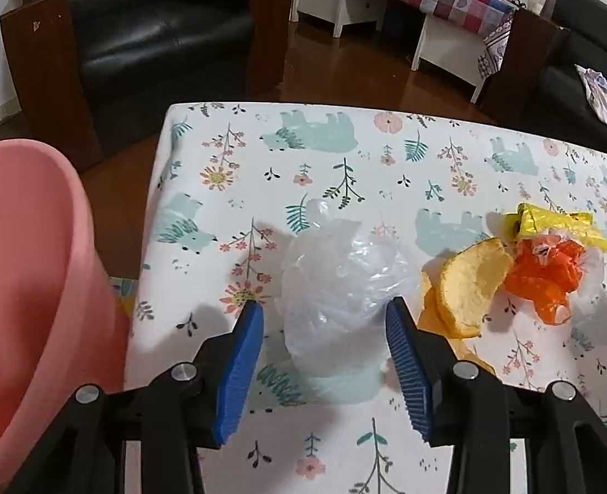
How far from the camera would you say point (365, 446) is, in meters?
0.125 m.
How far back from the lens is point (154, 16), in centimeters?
81.6 cm.
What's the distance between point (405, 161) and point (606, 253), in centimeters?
19.9 cm.
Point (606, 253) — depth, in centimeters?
20.3 cm.
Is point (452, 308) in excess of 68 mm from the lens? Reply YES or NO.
YES.
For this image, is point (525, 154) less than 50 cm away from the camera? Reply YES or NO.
YES.
